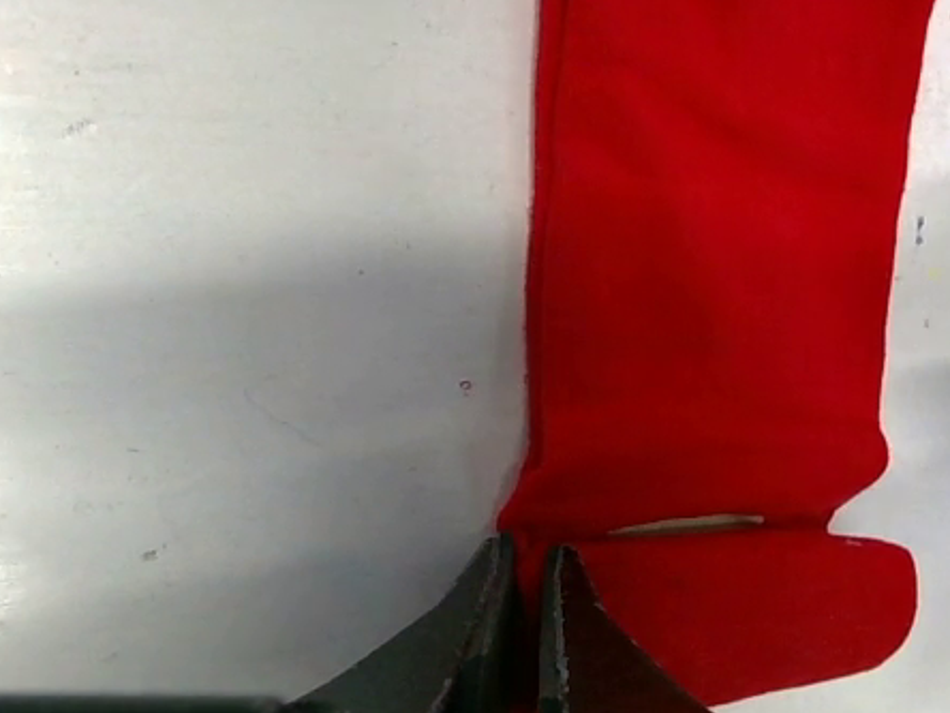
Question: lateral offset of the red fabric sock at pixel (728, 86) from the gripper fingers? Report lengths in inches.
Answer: 1.4 in to the right

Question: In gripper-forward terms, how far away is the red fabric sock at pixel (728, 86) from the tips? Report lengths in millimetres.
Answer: roughly 69 mm

